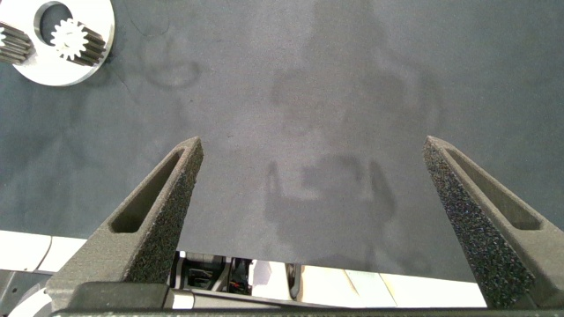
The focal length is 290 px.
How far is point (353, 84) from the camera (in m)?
0.29
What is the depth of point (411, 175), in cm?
28.8
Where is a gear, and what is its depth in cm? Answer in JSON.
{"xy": [79, 43], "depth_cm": 28.9}
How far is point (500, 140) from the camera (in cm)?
27.7
